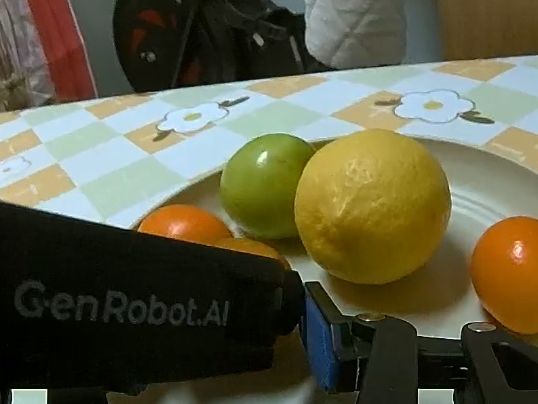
the large yellow fruit near (371, 199) - width = 5.4 centimetres
the green fruit near (262, 175) depth value = 20.9 centimetres
the bright orange near (522, 267) distance from the pale plate near (492, 187) = 6.9 centimetres
